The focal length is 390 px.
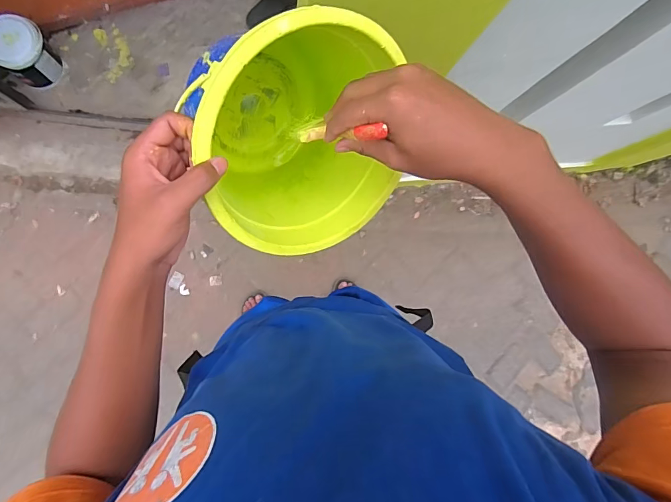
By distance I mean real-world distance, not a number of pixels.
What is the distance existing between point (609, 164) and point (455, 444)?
5.809 feet

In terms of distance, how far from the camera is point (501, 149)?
298 millimetres

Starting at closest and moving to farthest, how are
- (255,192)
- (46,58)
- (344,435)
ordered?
1. (344,435)
2. (255,192)
3. (46,58)

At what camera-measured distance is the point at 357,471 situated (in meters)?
0.207

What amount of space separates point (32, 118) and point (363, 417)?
1.786 metres

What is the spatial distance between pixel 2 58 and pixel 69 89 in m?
0.217

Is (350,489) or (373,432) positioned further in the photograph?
(373,432)

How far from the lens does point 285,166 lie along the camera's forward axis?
54.9cm

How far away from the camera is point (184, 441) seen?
24.6 cm

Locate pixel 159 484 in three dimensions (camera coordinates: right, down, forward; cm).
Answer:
(-10.2, 13.5, 22.2)

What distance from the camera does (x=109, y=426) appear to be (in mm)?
352

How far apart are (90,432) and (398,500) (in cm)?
29.6

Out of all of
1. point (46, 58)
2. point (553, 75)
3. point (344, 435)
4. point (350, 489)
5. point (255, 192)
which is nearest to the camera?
point (350, 489)

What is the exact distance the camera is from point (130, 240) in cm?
30.7

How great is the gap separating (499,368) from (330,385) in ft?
4.789

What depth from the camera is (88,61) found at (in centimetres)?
149.6

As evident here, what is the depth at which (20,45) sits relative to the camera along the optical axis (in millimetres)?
1302

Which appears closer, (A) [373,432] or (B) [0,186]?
(A) [373,432]

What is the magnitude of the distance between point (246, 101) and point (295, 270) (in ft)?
3.556

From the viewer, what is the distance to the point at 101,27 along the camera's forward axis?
149.5 centimetres

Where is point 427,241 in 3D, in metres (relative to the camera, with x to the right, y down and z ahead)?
(0.370, -0.038, 1.630)

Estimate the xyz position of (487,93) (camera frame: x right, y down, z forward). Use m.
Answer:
(0.481, -0.506, 1.286)

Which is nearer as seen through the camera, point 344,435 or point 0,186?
point 344,435
